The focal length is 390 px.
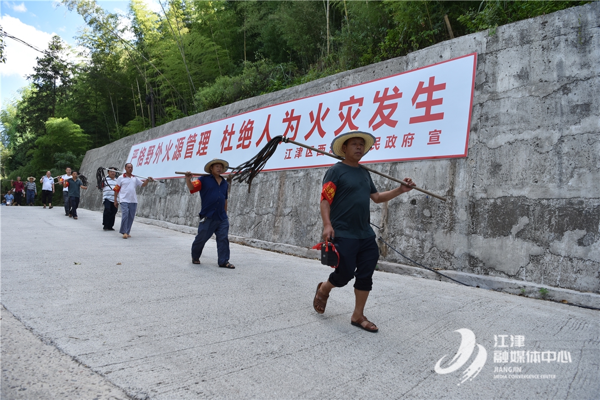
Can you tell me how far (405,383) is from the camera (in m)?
2.31

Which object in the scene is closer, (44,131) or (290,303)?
(290,303)

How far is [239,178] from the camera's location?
14.3ft

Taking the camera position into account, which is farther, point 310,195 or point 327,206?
point 310,195

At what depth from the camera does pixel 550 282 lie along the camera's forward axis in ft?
15.0

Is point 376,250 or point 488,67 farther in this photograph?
point 488,67

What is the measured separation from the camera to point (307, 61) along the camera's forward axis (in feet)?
38.6

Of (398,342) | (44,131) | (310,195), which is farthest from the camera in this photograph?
(44,131)

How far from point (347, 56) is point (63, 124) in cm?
2047

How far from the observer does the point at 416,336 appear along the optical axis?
121 inches

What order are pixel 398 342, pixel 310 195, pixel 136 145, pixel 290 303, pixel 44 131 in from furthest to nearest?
pixel 44 131
pixel 136 145
pixel 310 195
pixel 290 303
pixel 398 342

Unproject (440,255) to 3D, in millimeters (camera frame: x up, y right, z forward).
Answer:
(-781, 1990, 5559)

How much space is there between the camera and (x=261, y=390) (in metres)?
2.15

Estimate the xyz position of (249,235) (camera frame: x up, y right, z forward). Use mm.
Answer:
(-804, -1127, 8820)

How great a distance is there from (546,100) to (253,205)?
596 centimetres

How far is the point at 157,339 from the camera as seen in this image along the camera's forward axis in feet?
9.12

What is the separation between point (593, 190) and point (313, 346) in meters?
3.78

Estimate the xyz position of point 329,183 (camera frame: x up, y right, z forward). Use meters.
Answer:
(0.14, 0.25, 3.32)

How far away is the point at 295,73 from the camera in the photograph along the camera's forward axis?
38.1 feet

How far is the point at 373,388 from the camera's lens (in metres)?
2.24

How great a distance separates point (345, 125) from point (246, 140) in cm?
318

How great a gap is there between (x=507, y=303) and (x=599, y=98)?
8.74ft

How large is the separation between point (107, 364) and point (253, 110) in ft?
26.4
